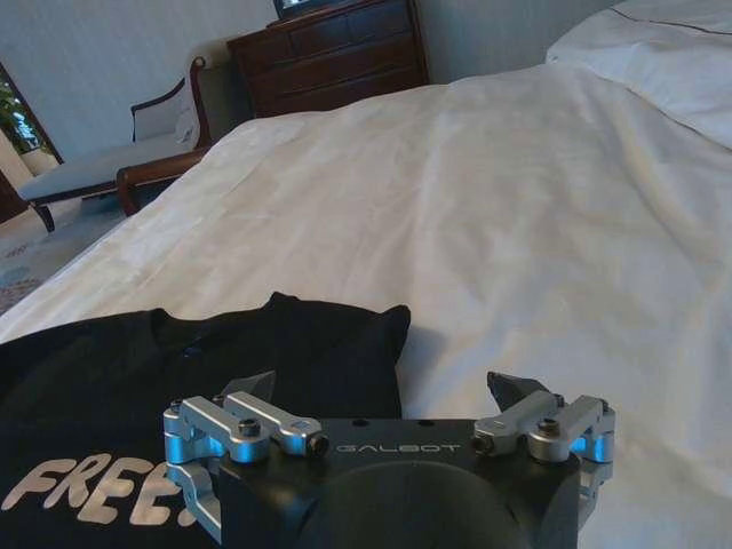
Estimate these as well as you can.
Question: Identify whichever of the spot at pixel x=623, y=98 and the spot at pixel x=315, y=455 lies farther from the camera.
Answer: the spot at pixel x=623, y=98

Question: What distance separates the duvet located at x=515, y=229 from the camera? (Unit: inches) Roughly is fine. Say it as you would aloud.
Answer: nineteen inches

Question: The duvet located at x=515, y=229 to the spot at pixel x=135, y=76, how far? (Unit: inches) Roughly is fine. Say it as you would aloud.
Answer: one hundred forty-seven inches

Question: Nearer to camera: the spot at pixel x=265, y=49, or the spot at pixel x=135, y=76?
Answer: the spot at pixel x=265, y=49

Question: Less than 30 inches between the lens and the spot at pixel x=423, y=408? True or false?
Answer: true

Question: Depth of the spot at pixel x=437, y=272 from the viewer? (Unit: inches) Roughly is fine. Say it as you would aloud.
Answer: nineteen inches

Question: What is the distance between the spot at pixel x=649, y=197 and the spot at pixel x=623, y=98, measured point to point? (Unit: inches) Roughly is fine. Say it as you would aloud.
Answer: fourteen inches

Question: Quick one: depth of the spot at pixel x=649, y=197? (Unit: inches) Roughly is fine. Say it as you would aloud.
Answer: nineteen inches

